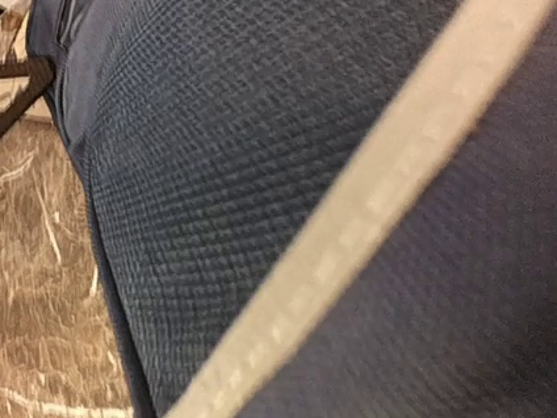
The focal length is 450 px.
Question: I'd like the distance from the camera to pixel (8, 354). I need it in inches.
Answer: 13.8

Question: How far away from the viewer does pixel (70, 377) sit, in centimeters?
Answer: 29.8

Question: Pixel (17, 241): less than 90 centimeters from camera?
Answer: yes

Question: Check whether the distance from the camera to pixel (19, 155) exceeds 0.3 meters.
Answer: yes

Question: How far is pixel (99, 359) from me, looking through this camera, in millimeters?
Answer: 287

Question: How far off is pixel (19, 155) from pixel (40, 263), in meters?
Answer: 0.141

